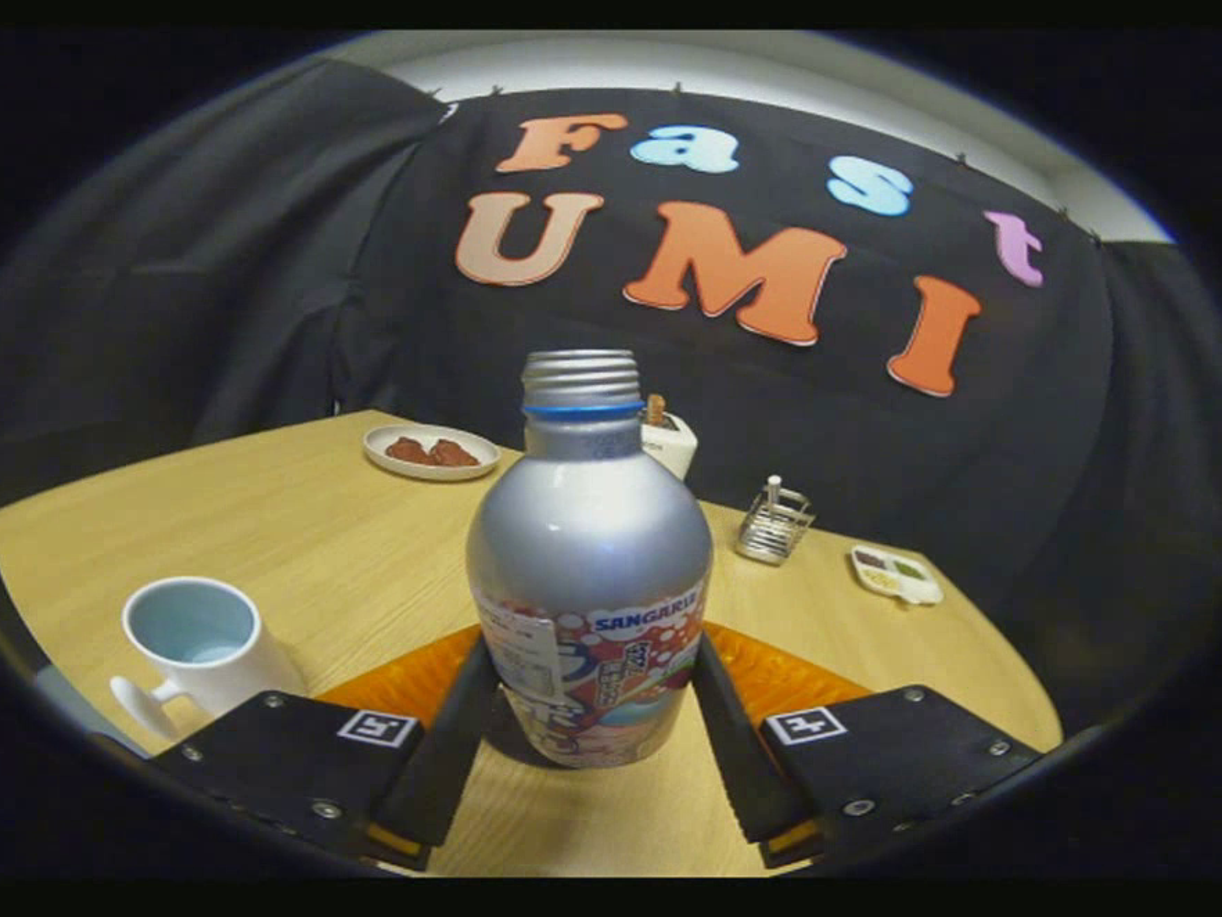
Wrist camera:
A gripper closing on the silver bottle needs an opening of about 2.5 inches.
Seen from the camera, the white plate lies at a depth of 27.8 inches.
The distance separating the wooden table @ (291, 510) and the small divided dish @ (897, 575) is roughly 34.9 inches.
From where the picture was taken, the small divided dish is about 23.3 inches away.
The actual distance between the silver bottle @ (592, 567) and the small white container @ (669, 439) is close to 19.9 inches.
